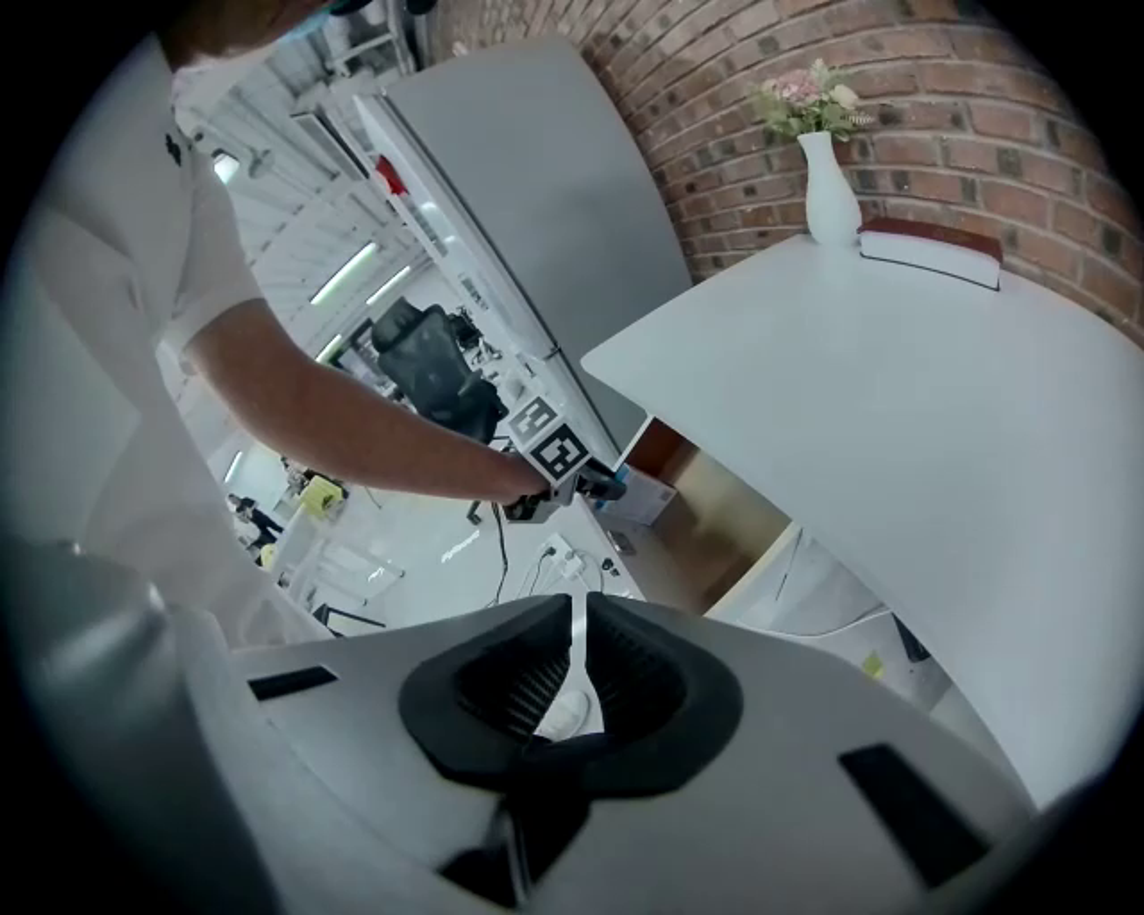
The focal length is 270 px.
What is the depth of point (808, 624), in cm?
43.6
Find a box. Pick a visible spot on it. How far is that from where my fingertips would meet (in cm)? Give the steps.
Where the fingertips would meet: at (559, 585), depth ≈ 10.7 cm
Box: at (646, 501), depth ≈ 48.1 cm
Ahead = object depth - fingertip depth = 48.1 - 10.7 = 37.4 cm
Right of the fingertips ≈ 13.4 cm
Down from the fingertips ≈ 2.6 cm
Straight-line distance = √(ahead² + right² + down²) = √(37.4² + 13.4² + 2.6²) = 39.8 cm
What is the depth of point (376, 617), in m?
1.52
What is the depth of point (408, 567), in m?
1.71
